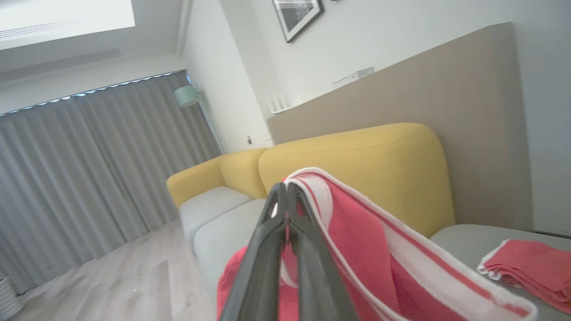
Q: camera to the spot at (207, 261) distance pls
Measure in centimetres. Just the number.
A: 105.2
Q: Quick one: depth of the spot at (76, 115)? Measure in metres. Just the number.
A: 2.797
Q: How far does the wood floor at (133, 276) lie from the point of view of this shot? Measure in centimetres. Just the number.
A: 194.7
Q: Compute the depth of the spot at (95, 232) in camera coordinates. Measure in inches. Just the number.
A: 113.2
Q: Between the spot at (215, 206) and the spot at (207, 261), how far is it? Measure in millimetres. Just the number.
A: 838
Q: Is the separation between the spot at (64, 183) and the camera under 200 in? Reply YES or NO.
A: YES.
